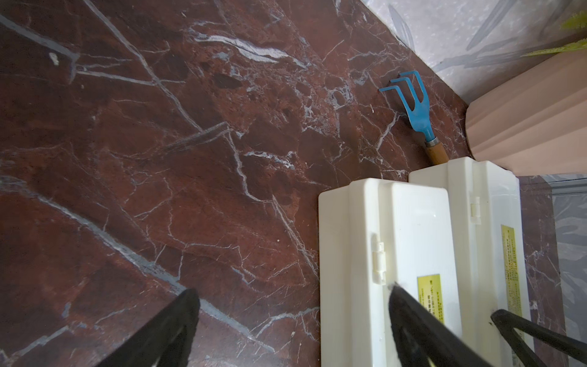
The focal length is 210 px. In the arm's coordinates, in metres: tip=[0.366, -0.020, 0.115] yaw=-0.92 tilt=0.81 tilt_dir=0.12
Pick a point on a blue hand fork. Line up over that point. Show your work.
Blue hand fork: at (419, 115)
Spot straight below the gripper: (238, 264)
Offset right in the picture ≈ 0.256 m
Offset up in the picture ≈ 0.187 m
Picture right, in the arm's axes = (cos(yaw), sin(yaw)) = (cos(-0.92), sin(-0.92)) = (0.606, -0.796)
Picture up, in the arm's axes = (-sin(yaw), cos(yaw)) = (0.796, 0.606)
Move = offset right · picture right + offset up · picture up = 0.256 · (0.606, -0.796) + 0.187 · (0.796, 0.606) = (0.304, -0.090) m
New position = tip + move = (0.366, -0.020) + (0.304, -0.090) = (0.670, -0.110) m
Distance to move = √(0.304² + (-0.090)²) = 0.317 m
Already lined up (within 0.02 m)? 0.317 ≥ 0.02, so no
